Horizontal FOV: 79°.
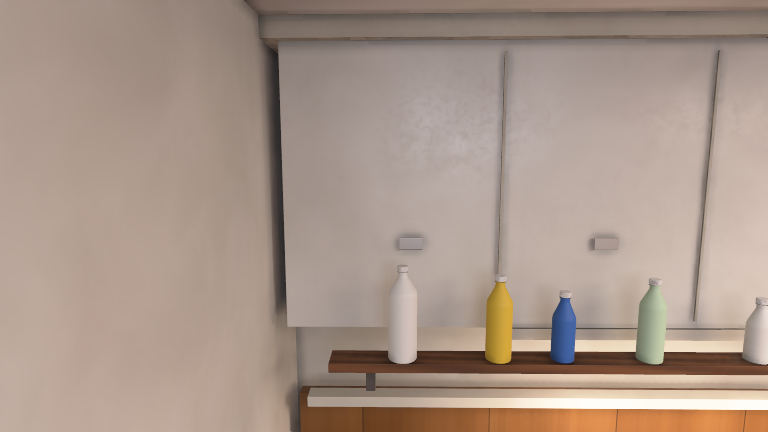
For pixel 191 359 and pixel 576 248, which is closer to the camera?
pixel 191 359

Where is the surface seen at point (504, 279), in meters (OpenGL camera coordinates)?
(0.366, -0.193, -1.424)

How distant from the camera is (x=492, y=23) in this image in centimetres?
144.9

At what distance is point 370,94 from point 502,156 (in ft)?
1.56

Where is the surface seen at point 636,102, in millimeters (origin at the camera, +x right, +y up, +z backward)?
(815, 366, -1513)

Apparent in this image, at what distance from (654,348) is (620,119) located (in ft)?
2.37

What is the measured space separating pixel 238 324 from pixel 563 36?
1293 millimetres

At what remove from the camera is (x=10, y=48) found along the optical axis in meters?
0.51

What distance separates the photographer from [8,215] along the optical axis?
51.2 cm

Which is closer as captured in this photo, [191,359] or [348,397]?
[191,359]

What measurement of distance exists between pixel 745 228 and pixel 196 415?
1.74 m

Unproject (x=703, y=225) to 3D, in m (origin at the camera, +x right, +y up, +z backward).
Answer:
(1.056, -0.031, -1.550)

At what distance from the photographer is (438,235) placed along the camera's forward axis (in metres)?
1.59

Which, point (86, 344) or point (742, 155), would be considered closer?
point (86, 344)

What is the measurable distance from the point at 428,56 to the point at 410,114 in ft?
0.63

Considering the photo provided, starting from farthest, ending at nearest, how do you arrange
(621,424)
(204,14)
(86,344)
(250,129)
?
1. (621,424)
2. (250,129)
3. (204,14)
4. (86,344)

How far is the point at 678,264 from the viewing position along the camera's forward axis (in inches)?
62.38

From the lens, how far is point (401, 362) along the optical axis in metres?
1.44

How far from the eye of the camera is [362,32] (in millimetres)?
1460

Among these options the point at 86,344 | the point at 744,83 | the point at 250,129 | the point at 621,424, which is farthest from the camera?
the point at 621,424

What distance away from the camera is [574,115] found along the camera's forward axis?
59.94 inches

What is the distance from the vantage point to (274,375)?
1662mm

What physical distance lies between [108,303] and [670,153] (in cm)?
162.0
